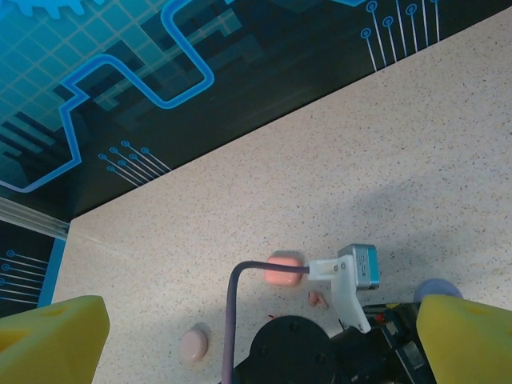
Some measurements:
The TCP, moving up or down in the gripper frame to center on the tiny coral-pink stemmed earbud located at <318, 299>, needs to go 25.9 cm down.
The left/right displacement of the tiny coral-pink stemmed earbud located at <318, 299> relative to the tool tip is 8.4 cm right.
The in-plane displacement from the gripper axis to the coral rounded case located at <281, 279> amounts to 3.4 cm right and 25.2 cm down.
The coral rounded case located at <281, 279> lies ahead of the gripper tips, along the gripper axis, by 30.1 cm.
